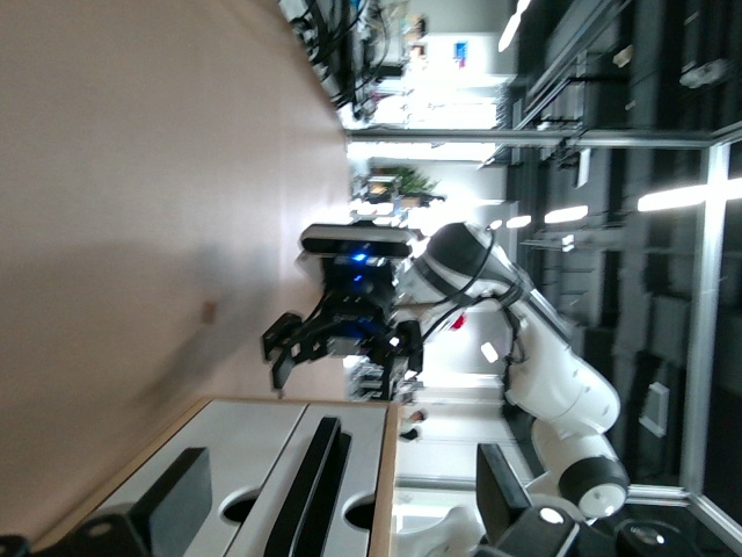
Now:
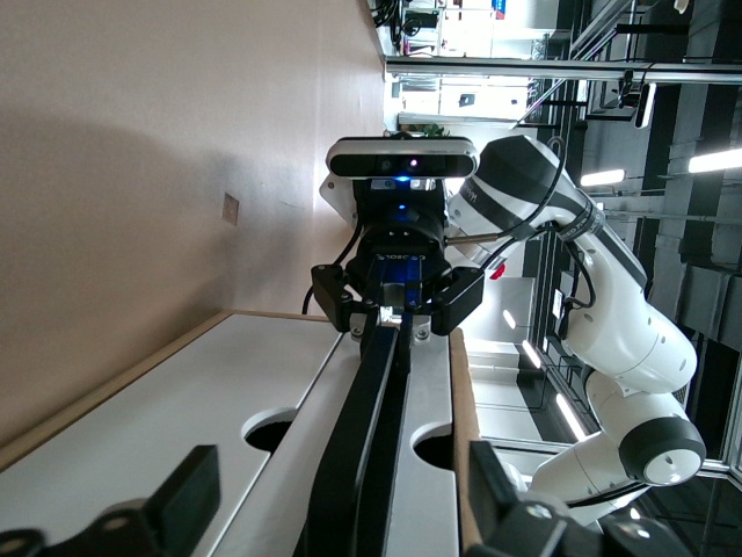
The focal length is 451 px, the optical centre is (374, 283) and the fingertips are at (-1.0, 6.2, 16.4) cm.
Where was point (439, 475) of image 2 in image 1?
[358, 536]
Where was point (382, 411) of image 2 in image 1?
[319, 485]
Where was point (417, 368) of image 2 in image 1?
[357, 445]
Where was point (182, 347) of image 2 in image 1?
[171, 437]
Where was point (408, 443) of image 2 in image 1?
[340, 512]
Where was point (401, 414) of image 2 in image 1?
[338, 487]
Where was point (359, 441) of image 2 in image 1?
[300, 510]
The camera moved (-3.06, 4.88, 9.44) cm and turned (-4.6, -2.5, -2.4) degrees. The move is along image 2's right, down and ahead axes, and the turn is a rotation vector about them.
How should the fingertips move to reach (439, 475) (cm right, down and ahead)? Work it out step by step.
Match in image 1: (358, 536)
Lens distortion: small
Without the rotation = (358, 536) rotated by (4.6, 2.5, 2.4) degrees = (369, 490)
Parallax in x = 369 - 439 = -70 px
Pixels from centre = 369 - 374 = -5 px
Depth = (focal length * move right - pixels from centre * move ahead) / parallax = (451 * (-3.06) - (-5) * 9.44) / (-70) = (-1380.06 - (-47.2)) / (-70) = -1332.86 / (-70) = 19.0 cm
Right of the camera = (x - centre x) * depth / focal length = (439 - 374) * 19.0 / 451 = 2.7 cm
Down from the camera = (y - centre y) * depth / focal length = (475 - 283) * 19.0 / 451 = 8.1 cm
From the fingertips = (right, down, depth) - fingertips = (2.7, 8.1, 19.0) - (-1.0, 6.2, 16.4) = (3.7, 1.9, 2.6) cm
Between the fingers? no
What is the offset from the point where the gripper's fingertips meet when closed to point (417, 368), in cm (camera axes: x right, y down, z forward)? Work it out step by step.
Match in image 1: (357, 445)
Lens distortion: small
Without the rotation = (357, 445) rotated by (4.6, 2.5, 2.4) degrees = (371, 405)
Parallax in x = 371 - 417 = -46 px
Pixels from centre = 371 - 374 = -3 px
Depth = (focal length * move right - pixels from centre * move ahead) / parallax = (451 * (-3.06) - (-3) * 9.44) / (-46) = (-1380.06 - (-28.32)) / (-46) = -1351.74 / (-46) = 29.4 cm
Right of the camera = (x - centre x) * depth / focal length = (417 - 374) * 29.4 / 451 = 2.8 cm
Down from the camera = (y - centre y) * depth / focal length = (368 - 283) * 29.4 / 451 = 5.5 cm
From the fingertips = (right, down, depth) - fingertips = (2.8, 5.5, 29.4) - (-1.0, 6.2, 16.4) = (3.8, -0.7, 13.0) cm
Between the fingers? no
